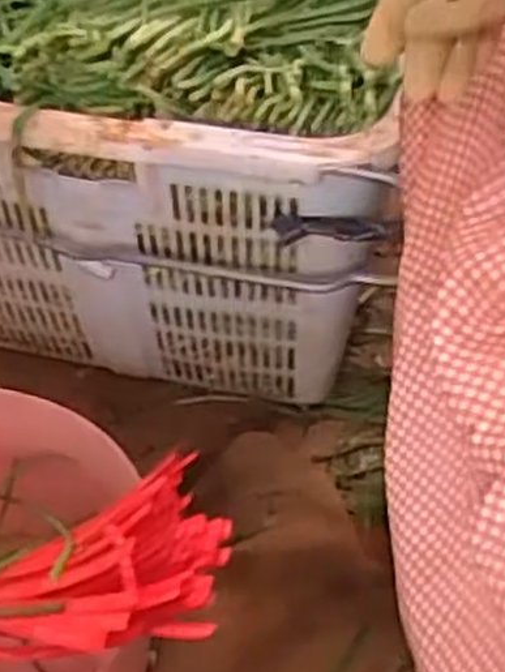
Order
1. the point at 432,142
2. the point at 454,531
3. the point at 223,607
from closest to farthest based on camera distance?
the point at 454,531 < the point at 432,142 < the point at 223,607

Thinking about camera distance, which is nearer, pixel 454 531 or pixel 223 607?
pixel 454 531

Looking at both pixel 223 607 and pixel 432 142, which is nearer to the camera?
pixel 432 142

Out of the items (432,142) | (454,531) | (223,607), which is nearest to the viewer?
(454,531)

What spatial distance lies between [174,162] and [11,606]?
1.146 feet

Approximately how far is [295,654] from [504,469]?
1.453 ft

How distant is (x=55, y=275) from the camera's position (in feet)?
2.814

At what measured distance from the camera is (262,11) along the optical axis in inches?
32.04

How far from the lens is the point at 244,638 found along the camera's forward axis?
80.3cm

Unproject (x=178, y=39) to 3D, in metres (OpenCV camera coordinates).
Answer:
(-0.056, -0.219, 0.729)

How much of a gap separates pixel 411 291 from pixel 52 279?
39.0cm

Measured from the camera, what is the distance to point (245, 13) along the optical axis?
0.801 metres

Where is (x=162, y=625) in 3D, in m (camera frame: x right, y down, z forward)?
(-0.054, 0.173, 0.581)

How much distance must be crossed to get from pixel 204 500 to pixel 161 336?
0.155 metres

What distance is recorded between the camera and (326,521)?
871 millimetres

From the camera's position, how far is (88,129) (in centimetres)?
68.0

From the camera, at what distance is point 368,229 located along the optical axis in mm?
706

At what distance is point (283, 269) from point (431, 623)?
0.363m

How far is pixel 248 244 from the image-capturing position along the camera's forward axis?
2.528ft

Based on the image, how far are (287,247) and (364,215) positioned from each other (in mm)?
71

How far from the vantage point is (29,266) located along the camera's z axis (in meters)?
0.856

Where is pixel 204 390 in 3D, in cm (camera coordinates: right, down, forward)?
(-4.9, 5.5, 98.4)
